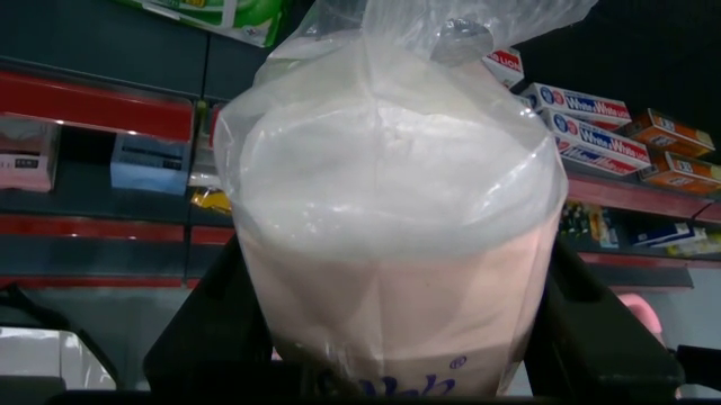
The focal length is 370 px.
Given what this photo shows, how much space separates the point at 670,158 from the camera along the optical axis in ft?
1.94

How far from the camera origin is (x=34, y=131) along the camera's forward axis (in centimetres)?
58.7

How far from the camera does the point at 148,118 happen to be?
12.94 inches

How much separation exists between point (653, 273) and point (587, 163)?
1.47 m

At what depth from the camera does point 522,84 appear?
21.91 inches

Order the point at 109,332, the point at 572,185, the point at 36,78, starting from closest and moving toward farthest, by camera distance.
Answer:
1. the point at 36,78
2. the point at 572,185
3. the point at 109,332

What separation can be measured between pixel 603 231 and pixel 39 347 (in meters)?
1.49

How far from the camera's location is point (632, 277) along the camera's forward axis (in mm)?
1502

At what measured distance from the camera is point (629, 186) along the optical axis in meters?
0.58

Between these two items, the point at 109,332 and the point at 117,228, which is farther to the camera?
the point at 109,332

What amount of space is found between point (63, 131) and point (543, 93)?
76.2 cm

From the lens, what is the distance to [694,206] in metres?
0.69

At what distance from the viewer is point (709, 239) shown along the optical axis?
3.517 ft

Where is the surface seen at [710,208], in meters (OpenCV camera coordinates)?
(0.678, 0.006, 0.705)

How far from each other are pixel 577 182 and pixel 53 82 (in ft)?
2.03

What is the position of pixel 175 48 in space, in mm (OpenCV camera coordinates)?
(-167, -144, 336)

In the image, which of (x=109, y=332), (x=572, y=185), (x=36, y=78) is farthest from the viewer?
(x=109, y=332)

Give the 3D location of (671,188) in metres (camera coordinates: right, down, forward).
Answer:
(0.536, -0.029, 0.624)

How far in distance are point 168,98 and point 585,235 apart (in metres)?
1.15

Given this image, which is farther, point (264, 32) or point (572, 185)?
point (572, 185)

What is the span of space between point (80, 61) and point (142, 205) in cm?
41.0

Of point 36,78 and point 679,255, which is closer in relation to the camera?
point 36,78

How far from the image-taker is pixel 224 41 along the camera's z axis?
1.176 ft
